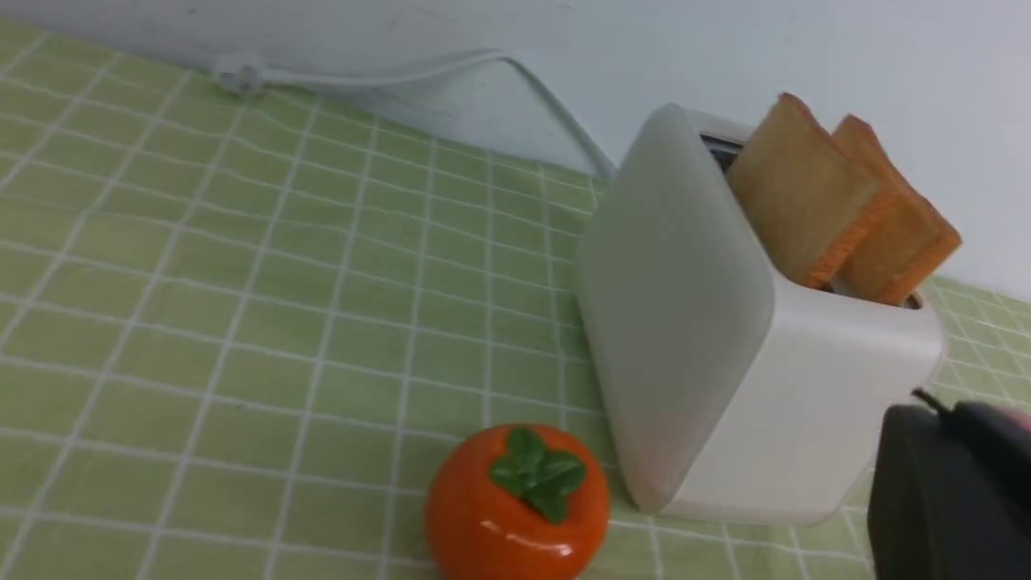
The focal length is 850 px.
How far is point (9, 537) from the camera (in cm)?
34.2
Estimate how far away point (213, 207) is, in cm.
55.2
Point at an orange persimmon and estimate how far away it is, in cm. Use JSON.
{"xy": [517, 498], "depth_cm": 38.5}
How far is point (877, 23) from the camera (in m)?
0.75
